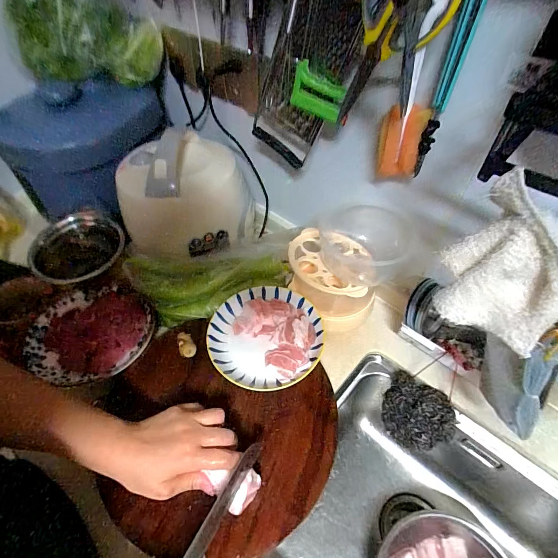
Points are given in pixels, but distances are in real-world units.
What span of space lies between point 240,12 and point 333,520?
0.809m

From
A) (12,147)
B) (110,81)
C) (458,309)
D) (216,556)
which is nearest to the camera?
(458,309)

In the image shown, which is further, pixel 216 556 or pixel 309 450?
pixel 309 450

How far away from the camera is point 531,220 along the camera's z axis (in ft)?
0.777

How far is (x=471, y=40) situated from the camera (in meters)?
0.332

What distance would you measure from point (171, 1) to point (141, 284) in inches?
22.05

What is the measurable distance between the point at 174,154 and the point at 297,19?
29.2cm

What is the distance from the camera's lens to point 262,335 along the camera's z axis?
523mm

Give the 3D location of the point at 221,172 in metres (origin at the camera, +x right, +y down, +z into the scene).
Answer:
(-0.099, -0.181, 0.573)

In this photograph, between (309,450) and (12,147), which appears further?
(12,147)

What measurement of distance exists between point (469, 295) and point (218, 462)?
30.3 cm

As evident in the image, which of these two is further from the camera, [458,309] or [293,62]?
[293,62]

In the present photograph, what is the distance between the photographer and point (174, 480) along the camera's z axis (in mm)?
362

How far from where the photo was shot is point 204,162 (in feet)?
1.881

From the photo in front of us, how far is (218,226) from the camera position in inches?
23.00

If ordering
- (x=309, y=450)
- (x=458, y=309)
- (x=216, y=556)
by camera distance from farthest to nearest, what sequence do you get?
(x=309, y=450)
(x=216, y=556)
(x=458, y=309)

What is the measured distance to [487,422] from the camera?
0.497 meters

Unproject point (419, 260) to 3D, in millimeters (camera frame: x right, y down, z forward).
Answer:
(215, -28, 513)

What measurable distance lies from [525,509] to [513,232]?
1.770ft

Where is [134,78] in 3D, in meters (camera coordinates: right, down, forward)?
(-0.291, -0.402, 0.677)

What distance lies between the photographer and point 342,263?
20.82 inches

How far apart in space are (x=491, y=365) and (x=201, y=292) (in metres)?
0.411

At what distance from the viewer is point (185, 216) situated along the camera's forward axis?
549 millimetres
